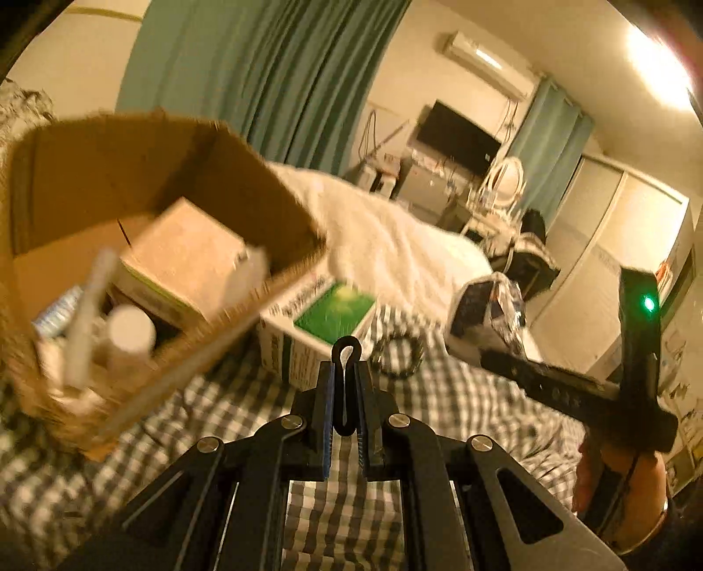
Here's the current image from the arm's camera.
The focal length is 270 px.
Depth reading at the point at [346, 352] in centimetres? Roughly 13.3 cm.
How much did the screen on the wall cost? I can't tell what the screen cost just from looking at it.
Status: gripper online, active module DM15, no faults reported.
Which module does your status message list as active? DM15
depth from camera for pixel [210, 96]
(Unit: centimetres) Roughly 116.3 cm.
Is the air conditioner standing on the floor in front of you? No, the air conditioner is mounted high on the wall.
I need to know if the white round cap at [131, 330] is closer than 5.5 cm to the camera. No.
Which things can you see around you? I can see an open cardboard box with items inside, a white and green box, a dark ring-shaped item, checked fabric, a pale blanket, curtains, a wall-mounted screen, an air conditioner and a hand holding a black device.
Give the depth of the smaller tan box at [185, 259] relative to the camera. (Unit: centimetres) Roughly 15.7 cm.
